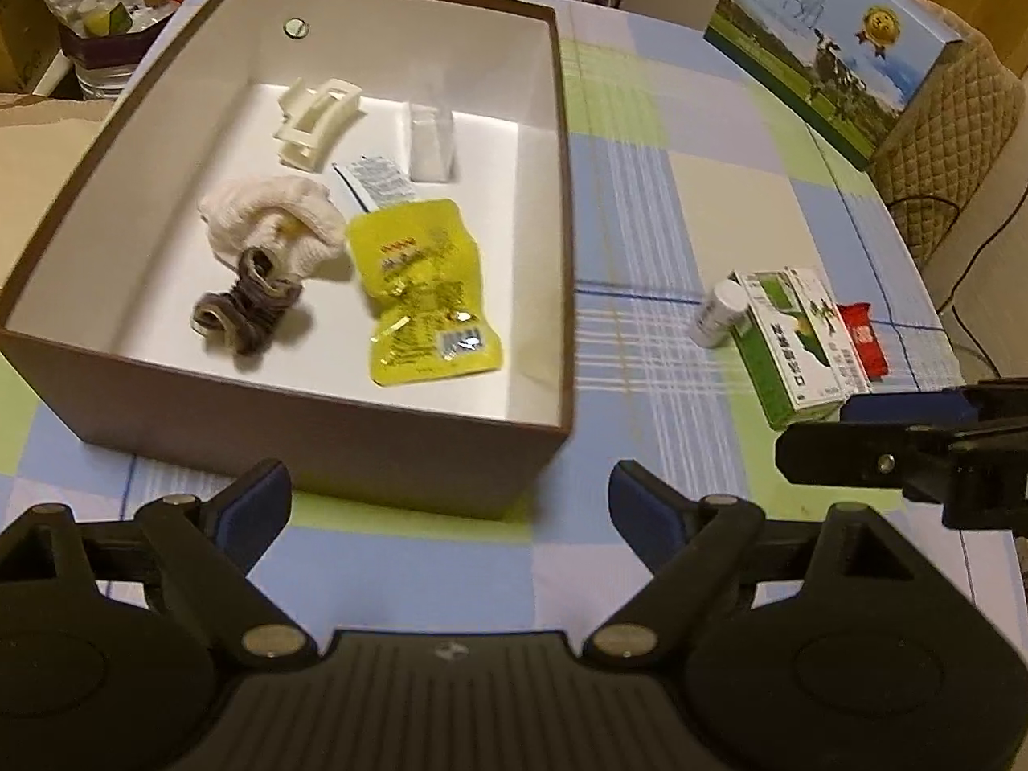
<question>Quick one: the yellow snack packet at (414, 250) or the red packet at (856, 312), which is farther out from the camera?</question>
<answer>That's the red packet.</answer>
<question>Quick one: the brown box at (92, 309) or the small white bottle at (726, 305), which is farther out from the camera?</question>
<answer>That's the small white bottle.</answer>
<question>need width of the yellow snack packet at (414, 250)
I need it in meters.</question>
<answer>Best guess: 0.067 meters.</answer>
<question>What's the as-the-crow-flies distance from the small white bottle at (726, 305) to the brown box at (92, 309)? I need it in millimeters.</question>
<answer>Straight line: 384 millimeters.</answer>
